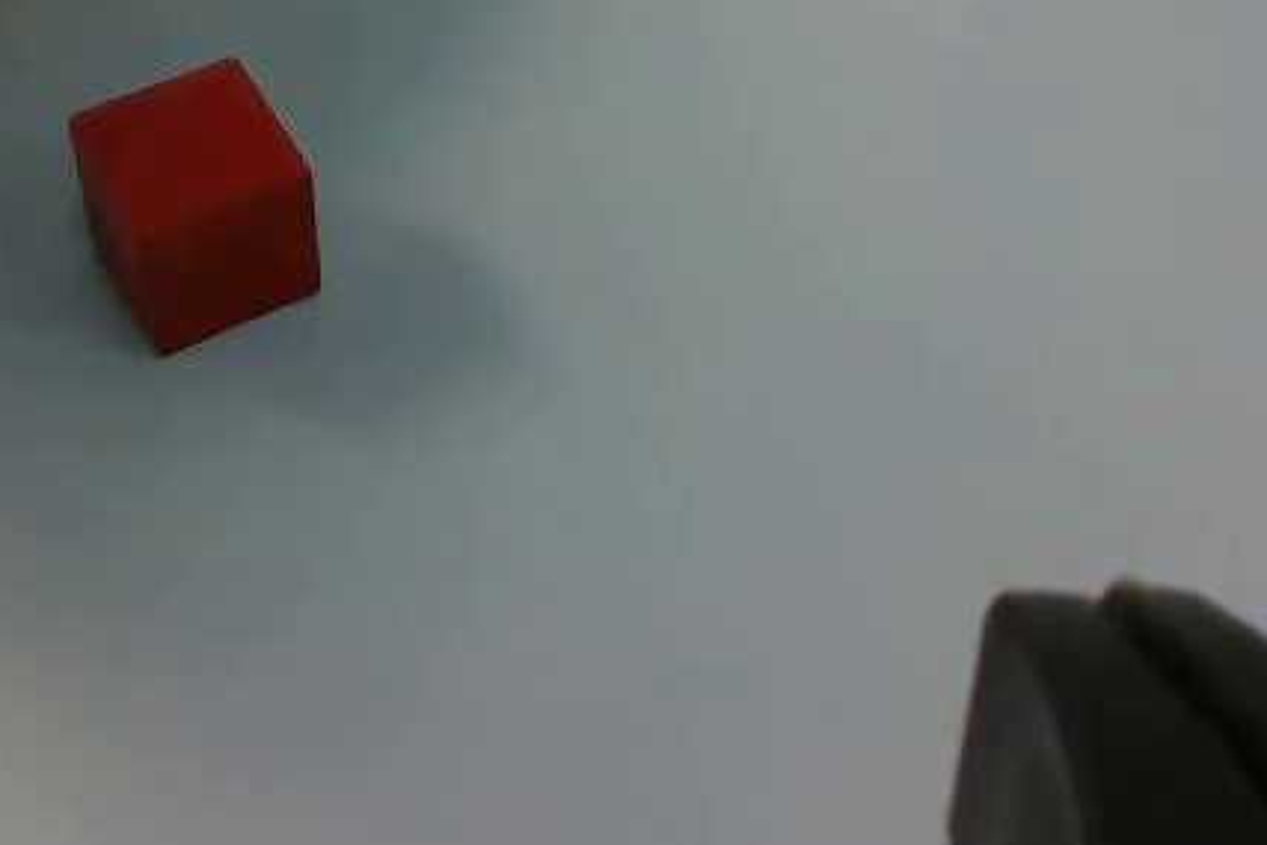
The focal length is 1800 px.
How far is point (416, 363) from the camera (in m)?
0.489
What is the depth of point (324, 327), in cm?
49.7
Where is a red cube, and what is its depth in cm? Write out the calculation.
Pixel: (200, 206)
Opposite edges: (154, 86), (247, 317)
Apparent size = √((247 - 154)² + (317 - 86)²) = 249 px
Physical size ≈ 6.7 cm
Depth = focal length · physical size / apparent size = 1800 · 6.7 / 249 = 48.4 cm
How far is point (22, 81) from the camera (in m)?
0.561
